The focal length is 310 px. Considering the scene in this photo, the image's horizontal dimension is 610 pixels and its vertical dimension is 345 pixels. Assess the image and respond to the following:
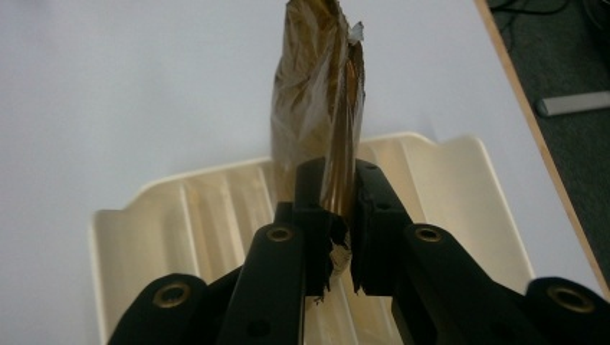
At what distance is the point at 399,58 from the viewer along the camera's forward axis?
1.067 feet

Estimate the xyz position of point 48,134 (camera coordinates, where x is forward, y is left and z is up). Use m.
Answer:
(0.235, 0.194, 0.029)

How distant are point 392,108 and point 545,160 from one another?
0.630 ft

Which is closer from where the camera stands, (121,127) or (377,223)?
(377,223)

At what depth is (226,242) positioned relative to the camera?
235 mm

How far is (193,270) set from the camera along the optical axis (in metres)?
0.226

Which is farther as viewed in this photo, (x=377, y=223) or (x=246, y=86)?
(x=246, y=86)

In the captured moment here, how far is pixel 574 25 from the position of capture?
1380 mm

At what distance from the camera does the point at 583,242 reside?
1.077ft

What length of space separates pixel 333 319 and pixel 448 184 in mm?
134

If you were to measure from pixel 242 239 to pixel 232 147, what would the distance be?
0.078 m

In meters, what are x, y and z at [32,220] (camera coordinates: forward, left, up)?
(0.220, 0.193, -0.034)

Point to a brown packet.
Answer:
(317, 92)

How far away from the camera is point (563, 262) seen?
0.309 metres

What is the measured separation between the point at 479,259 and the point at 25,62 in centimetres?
37.4

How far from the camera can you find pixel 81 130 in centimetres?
24.1

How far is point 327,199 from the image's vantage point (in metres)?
0.082

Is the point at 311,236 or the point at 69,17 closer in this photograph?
the point at 311,236
